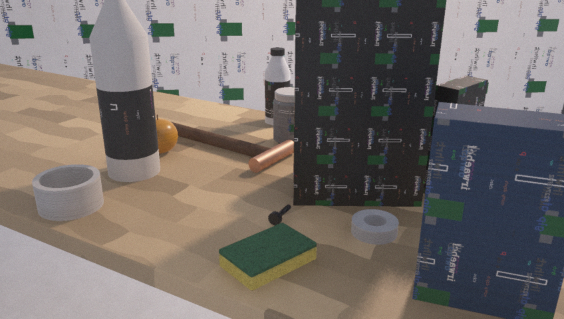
### How far back from the lens is the hammer at <239, 147>?
Around 38.3 inches.

### How far back from the lens is the bolt at <278, 216>?
Around 28.9 inches.

### How far back from the lens is the bottle at <275, 80>?
Around 43.3 inches.

